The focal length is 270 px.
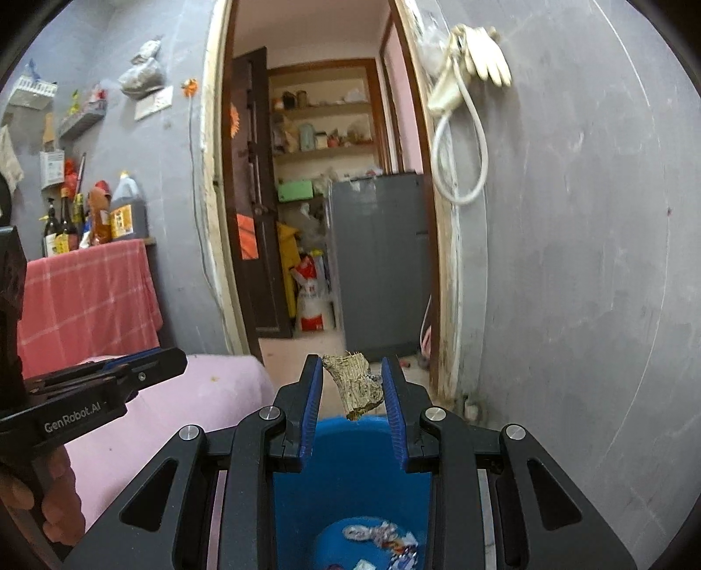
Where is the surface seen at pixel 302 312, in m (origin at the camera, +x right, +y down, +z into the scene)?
(-0.290, 0.125, 1.722)

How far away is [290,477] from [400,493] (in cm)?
18.0

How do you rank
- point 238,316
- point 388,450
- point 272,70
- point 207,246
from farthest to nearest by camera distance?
point 272,70 → point 238,316 → point 207,246 → point 388,450

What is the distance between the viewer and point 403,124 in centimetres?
148.7

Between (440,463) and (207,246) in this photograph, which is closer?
(440,463)

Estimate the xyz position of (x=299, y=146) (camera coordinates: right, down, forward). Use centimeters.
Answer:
(-36.5, -111.4, 181.3)

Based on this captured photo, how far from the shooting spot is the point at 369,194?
1071 millimetres

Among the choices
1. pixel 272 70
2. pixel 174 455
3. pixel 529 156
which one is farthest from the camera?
pixel 272 70

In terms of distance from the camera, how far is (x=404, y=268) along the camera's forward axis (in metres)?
1.162

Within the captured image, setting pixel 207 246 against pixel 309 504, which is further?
pixel 207 246

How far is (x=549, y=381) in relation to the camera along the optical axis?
1.569 ft

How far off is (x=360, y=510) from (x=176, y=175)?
3.279 ft

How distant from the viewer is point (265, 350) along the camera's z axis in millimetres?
1526

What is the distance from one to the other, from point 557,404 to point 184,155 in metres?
1.226

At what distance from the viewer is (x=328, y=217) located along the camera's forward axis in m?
1.187

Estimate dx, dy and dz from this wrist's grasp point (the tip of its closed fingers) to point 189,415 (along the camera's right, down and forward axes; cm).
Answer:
(-17.8, 10.1, 11.2)

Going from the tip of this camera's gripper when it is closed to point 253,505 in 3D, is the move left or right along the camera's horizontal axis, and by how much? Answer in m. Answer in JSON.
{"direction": "left", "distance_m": 0.022}

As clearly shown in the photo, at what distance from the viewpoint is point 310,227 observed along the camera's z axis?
1.712 m

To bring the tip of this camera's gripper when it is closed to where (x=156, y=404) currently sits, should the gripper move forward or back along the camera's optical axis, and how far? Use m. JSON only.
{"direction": "forward", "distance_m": 0.123}

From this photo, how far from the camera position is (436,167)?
604mm

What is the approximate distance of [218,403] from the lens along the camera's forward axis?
274 mm

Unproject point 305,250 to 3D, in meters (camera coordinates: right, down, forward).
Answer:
(-0.283, -0.285, 1.771)

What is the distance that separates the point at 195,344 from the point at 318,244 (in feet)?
3.642

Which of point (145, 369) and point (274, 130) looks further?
point (274, 130)

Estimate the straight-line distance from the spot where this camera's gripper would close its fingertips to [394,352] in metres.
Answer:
1.186

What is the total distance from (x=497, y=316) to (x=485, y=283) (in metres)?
0.114

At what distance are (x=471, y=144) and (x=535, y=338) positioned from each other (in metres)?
0.584
